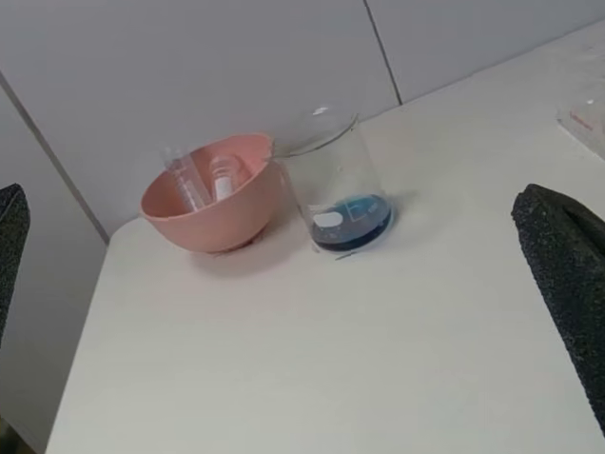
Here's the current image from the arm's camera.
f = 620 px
Which one is closer to the lens, the spot at pixel (50,88) or the spot at pixel (378,254), in this image? -> The spot at pixel (378,254).
Measure the container at (339,189) to the spot at pixel (271,209), straight line. A rough figure will do. -> About 11 centimeters.
Along the viewing direction, how far away is the container at (339,189)? A rough figure will do. -> About 50 centimeters.
Length of the straight line joining the spot at pixel (234,23) and the spot at pixel (50,88)? A rough figure will do. -> About 22 centimeters.
Which is nearer to the camera, would you say: the spot at pixel (306,452) or the spot at pixel (234,23)? -> The spot at pixel (306,452).
